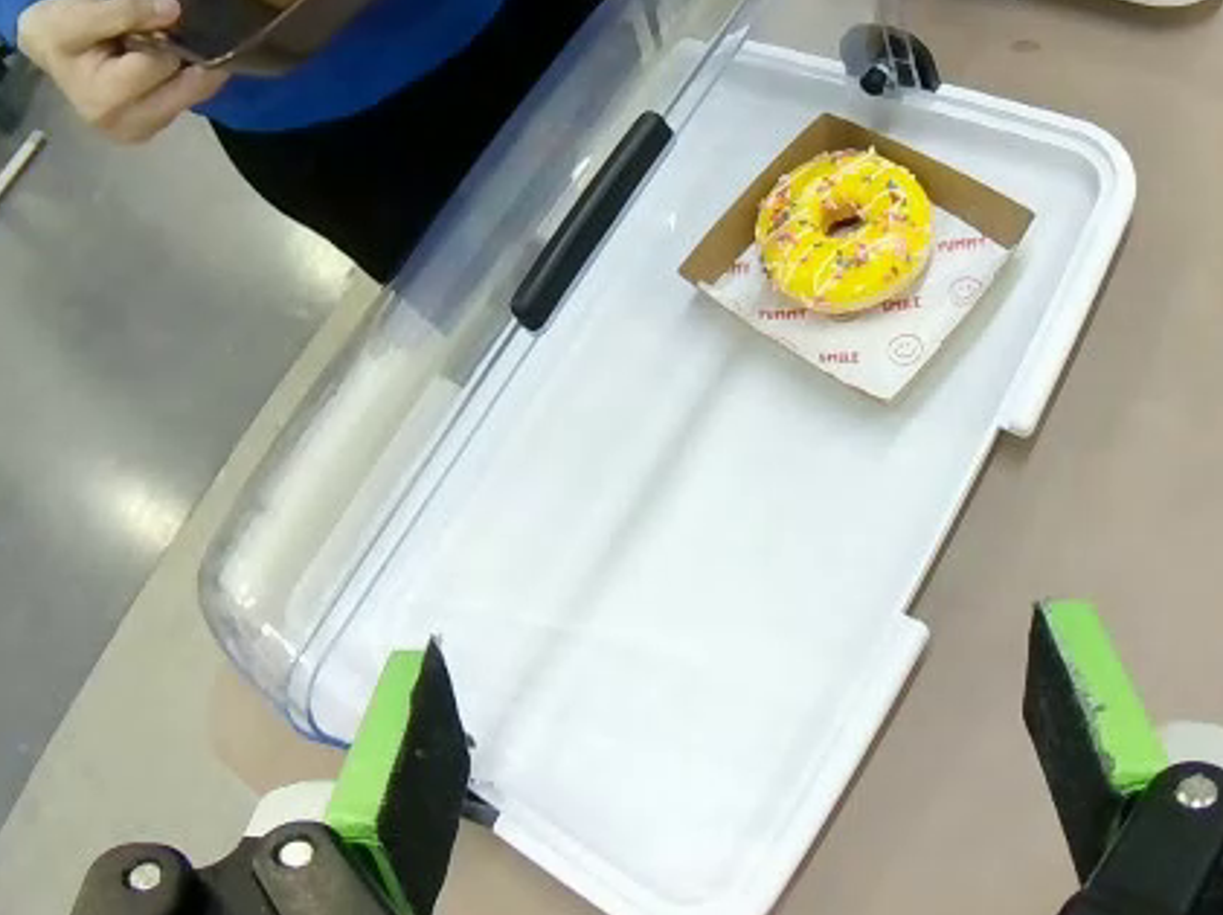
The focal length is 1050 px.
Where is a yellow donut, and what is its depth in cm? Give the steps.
Pixel: (840, 228)
Endpoints: (756, 232), (928, 232)
Span in the image = 928 - 756 = 172 px
Physical span ~ 9.0 cm
Distance from the camera = focal length * physical span / span in the image = 1050 * 9.0 / 172 = 54.9 cm
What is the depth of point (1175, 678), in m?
0.413
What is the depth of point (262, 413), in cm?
189.0
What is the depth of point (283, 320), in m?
1.992
